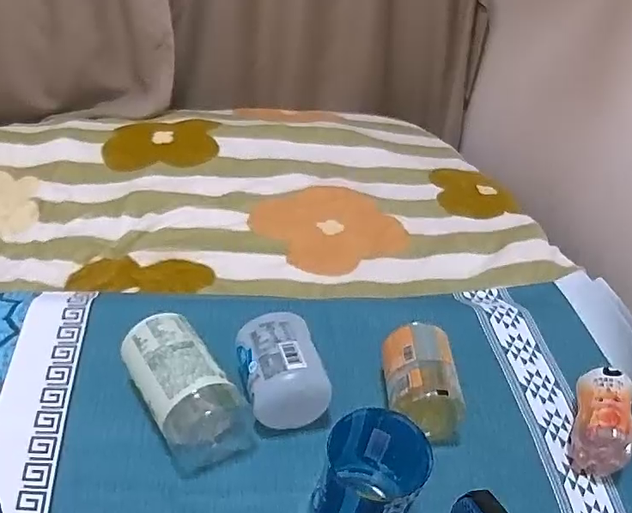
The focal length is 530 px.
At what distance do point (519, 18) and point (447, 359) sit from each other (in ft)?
4.053

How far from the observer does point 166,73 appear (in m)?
1.260

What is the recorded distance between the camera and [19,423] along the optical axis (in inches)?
13.87

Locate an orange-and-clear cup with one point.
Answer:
(606, 421)

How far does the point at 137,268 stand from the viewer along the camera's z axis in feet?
2.692

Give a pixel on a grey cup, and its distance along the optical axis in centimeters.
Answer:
[282,372], 36.5 centimeters

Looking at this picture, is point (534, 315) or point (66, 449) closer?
point (66, 449)

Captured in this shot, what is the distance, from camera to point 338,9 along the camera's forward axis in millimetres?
1421

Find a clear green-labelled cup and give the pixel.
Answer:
[185,394]

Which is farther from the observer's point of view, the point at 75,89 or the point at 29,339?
the point at 75,89

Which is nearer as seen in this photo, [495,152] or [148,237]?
[148,237]

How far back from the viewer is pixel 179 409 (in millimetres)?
334

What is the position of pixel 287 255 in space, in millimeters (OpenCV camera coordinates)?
(-49, -3, 901)

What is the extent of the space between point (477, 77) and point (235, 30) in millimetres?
718

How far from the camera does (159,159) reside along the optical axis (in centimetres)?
109.2

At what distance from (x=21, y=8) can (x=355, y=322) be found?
4.063 ft

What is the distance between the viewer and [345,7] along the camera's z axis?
55.91 inches

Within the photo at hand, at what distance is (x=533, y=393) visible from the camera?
18.24 inches

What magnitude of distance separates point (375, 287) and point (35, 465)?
2.029 feet

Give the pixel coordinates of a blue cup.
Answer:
(367, 481)

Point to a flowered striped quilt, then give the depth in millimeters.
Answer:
(147,184), 1021 millimeters

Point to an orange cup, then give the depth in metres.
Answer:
(422, 381), 0.380 metres

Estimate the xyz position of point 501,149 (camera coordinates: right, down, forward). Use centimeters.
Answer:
(53.2, -31.3, 142.6)
